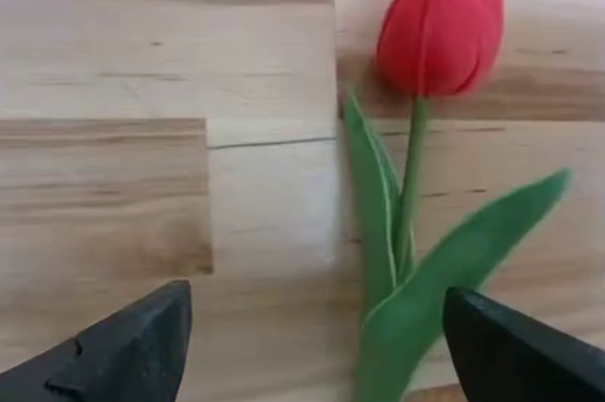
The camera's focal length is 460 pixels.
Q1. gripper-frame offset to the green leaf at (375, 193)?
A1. That's 1.8 cm to the right, 1.7 cm up and 3.9 cm forward.

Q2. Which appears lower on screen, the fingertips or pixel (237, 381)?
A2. Pixel (237, 381) is lower in the picture.

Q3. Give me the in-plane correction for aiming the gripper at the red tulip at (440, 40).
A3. Jog 3.2 cm to the right and 6.0 cm up.

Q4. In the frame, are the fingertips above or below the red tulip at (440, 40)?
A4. In the frame, the fingertips are below the red tulip at (440, 40).

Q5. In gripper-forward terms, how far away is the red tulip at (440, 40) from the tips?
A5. 3.6 cm more.

